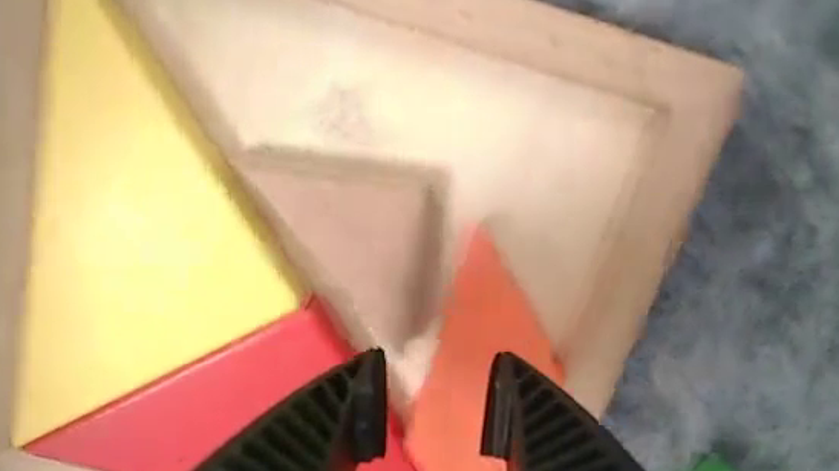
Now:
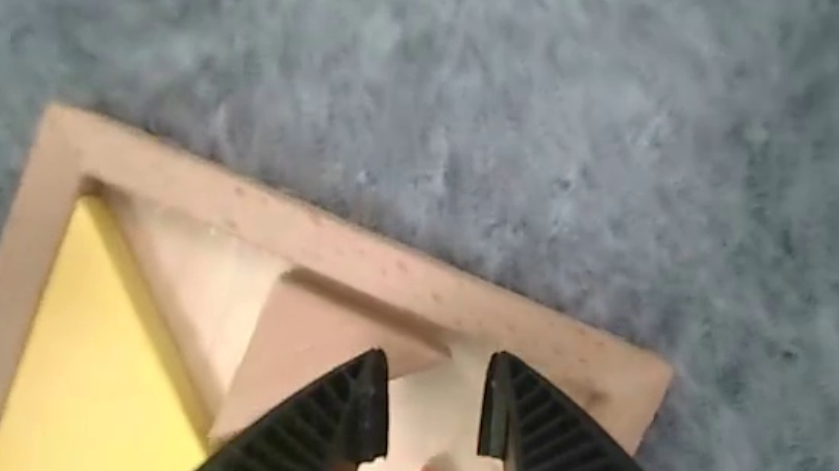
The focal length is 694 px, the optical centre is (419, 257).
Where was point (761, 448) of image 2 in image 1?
out of view
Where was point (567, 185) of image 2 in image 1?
out of view
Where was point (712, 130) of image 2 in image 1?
out of view
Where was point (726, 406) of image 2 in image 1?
[828, 71]
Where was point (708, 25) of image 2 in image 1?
out of view
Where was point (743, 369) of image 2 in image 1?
out of view
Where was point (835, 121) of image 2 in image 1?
out of view
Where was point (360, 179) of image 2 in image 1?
out of view
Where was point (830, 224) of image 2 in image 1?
out of view
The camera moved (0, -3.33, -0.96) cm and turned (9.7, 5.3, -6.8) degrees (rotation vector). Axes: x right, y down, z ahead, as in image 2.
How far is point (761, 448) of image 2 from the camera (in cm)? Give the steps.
Same point in image 1: out of view, so can't triangulate
Estimated depth ≈ 14.3 cm
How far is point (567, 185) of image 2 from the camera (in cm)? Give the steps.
Same point in image 1: out of view, so can't triangulate
Estimated depth ≈ 13.4 cm
